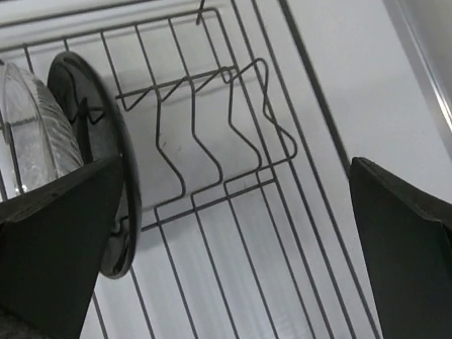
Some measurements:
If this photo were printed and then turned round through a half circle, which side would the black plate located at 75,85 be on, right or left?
right
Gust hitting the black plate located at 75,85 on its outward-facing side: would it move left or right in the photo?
right
